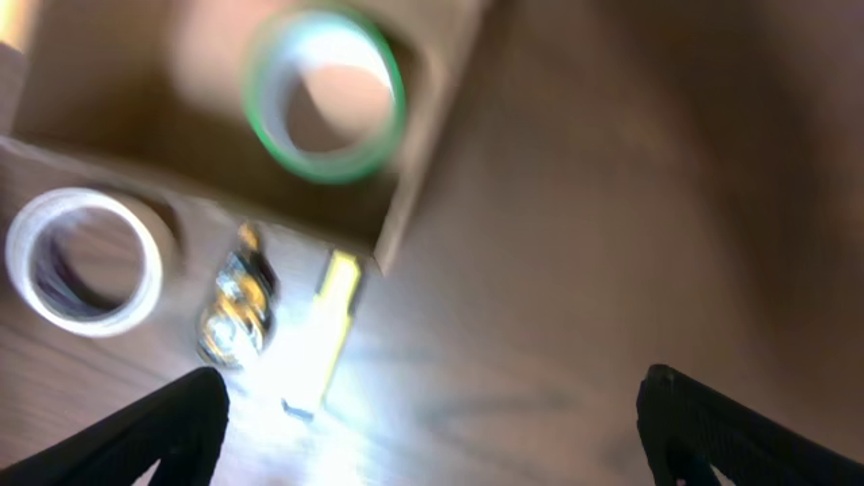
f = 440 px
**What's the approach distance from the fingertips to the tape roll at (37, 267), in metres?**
0.174 metres.

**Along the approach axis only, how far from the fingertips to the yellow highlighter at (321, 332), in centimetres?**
18.4 centimetres.

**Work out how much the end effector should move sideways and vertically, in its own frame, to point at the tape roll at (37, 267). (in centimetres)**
Left: 25.4 centimetres; down: 6.1 centimetres.

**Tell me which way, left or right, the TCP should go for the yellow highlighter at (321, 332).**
Left.

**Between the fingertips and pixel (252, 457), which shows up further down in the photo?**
Pixel (252, 457).

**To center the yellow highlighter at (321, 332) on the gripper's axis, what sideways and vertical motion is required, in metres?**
Left: 0.077 metres; down: 0.118 metres.

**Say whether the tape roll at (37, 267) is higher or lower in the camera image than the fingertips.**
Higher.

